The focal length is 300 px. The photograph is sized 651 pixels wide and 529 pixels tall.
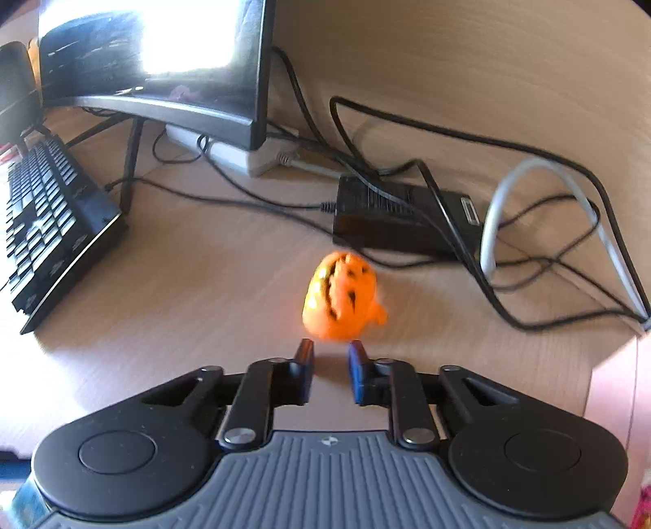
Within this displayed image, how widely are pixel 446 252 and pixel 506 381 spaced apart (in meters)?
0.10

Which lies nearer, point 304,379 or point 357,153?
point 304,379

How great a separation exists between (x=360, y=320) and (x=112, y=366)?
15.0 centimetres

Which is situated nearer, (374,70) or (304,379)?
(304,379)

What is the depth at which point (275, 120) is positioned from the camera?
287mm

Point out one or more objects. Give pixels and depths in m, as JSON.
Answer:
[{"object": "pumpkin", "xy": [341, 296], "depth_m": 0.158}, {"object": "power brick", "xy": [403, 220], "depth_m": 0.193}]

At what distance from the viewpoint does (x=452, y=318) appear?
0.595 feet

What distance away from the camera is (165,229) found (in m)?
0.22

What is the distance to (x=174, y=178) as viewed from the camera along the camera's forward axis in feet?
0.86

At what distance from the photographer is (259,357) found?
15.7 cm

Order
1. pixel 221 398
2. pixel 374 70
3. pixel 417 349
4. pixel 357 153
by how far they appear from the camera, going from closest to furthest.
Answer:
pixel 221 398
pixel 417 349
pixel 374 70
pixel 357 153

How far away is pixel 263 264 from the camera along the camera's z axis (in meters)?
0.20

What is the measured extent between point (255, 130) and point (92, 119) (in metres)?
0.44

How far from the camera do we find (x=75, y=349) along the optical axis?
142 mm

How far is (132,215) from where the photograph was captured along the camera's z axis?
226 millimetres

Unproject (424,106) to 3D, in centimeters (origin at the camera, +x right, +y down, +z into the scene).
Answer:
(7.5, -13.3, 20.6)

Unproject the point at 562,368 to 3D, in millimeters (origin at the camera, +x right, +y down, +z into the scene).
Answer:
(162, 66, 156)

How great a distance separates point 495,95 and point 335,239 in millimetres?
163
